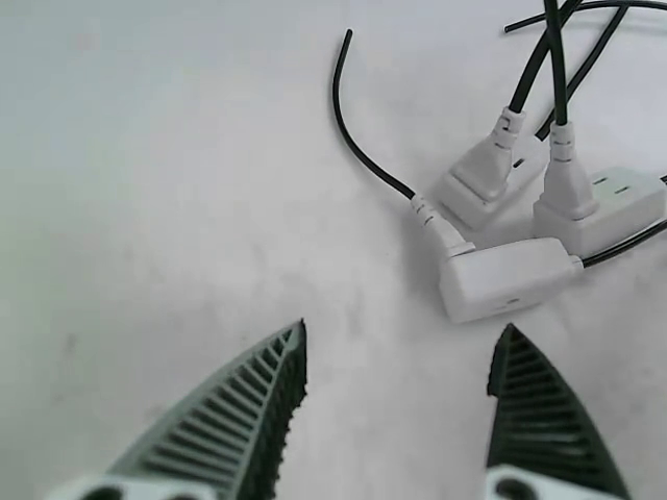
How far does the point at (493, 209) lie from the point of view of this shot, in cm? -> 23.0
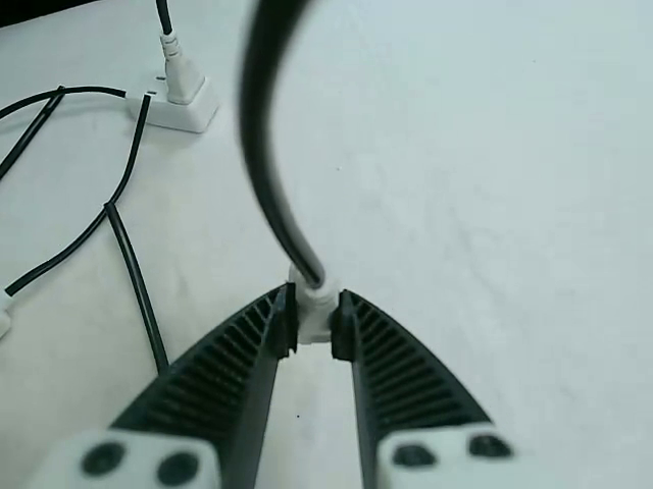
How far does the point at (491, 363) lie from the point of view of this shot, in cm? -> 19.9
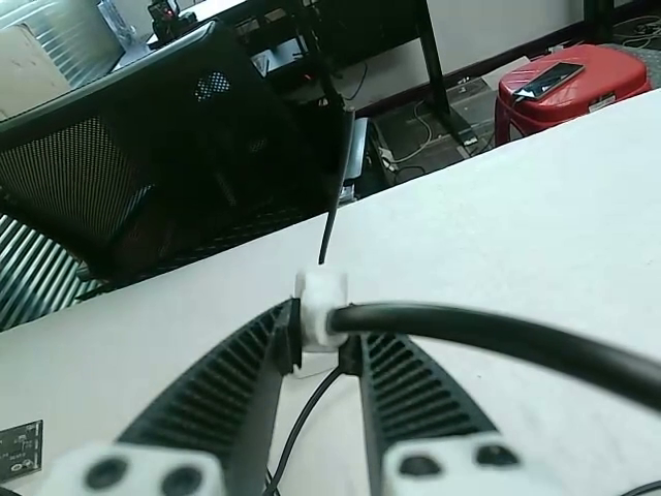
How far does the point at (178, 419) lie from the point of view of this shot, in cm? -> 9.4
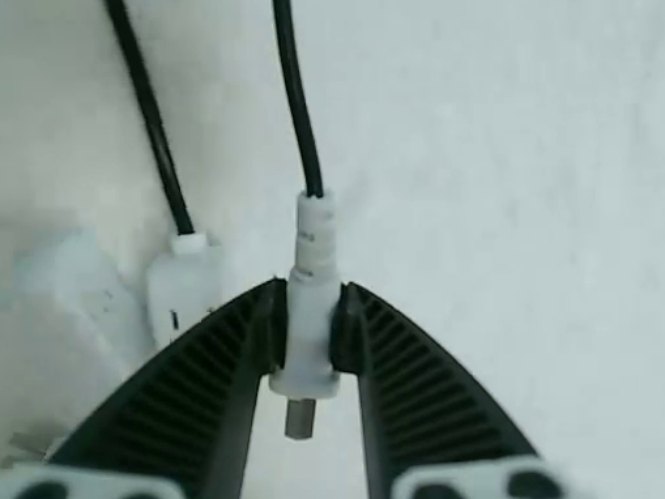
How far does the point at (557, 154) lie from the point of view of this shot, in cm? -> 18.0
